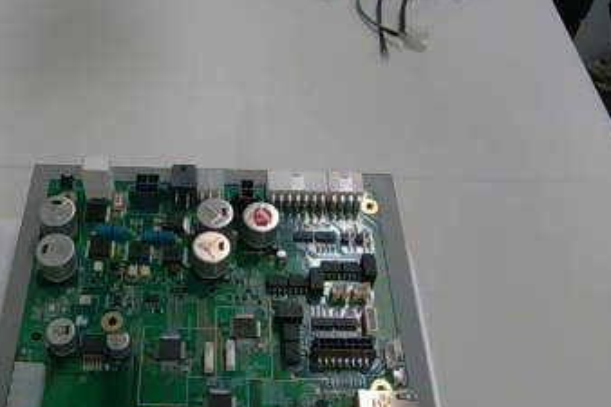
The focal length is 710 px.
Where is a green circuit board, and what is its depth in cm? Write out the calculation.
Location: (290, 342)
Edge pixels: (24, 311), (395, 318)
Size in the image = sqrt((395 - 24)**2 + (318 - 311)**2) = 371 px
True size ~ 16.8 cm
Depth = focal length * true size / size in the image = 710 * 16.8 / 371 = 32.2 cm
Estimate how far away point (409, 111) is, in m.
0.629
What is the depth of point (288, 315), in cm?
32.0
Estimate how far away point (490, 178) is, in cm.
58.1
